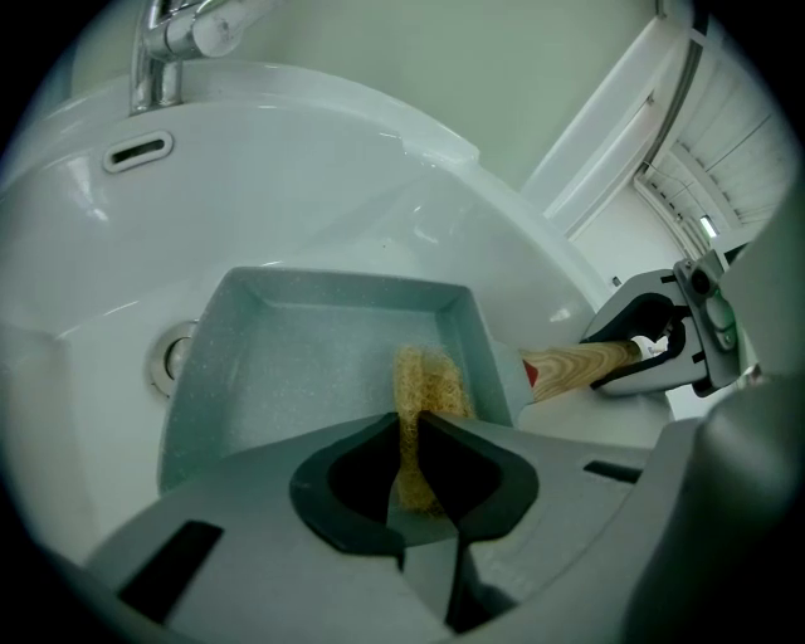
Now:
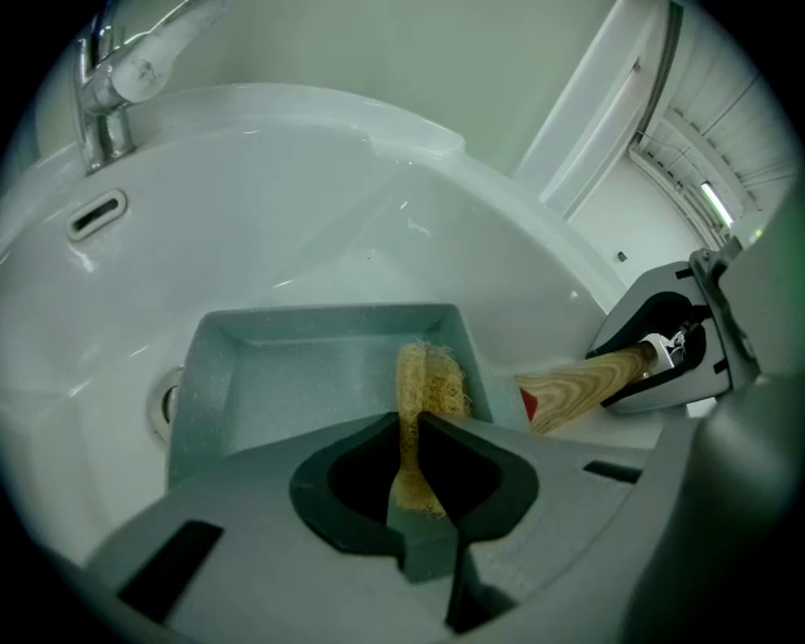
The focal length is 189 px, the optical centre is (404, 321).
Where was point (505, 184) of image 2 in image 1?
[512, 196]
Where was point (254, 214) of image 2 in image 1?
[292, 186]
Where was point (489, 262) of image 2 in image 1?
[496, 259]
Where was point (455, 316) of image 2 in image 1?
[468, 298]
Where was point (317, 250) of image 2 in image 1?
[341, 231]
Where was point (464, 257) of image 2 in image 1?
[474, 253]
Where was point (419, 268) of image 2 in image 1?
[431, 260]
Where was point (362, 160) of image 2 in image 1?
[393, 156]
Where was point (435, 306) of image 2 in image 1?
[451, 286]
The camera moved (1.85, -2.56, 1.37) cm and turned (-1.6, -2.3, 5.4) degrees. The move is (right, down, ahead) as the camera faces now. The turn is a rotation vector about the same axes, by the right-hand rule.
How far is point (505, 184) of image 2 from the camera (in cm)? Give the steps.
Match in image 1: (512, 196)
Lens distortion: too large to triangulate
Depth ≈ 26.7 cm
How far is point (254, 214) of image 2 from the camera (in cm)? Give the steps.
Match in image 1: (292, 186)
Lens distortion: too large to triangulate
Depth ≈ 11.9 cm
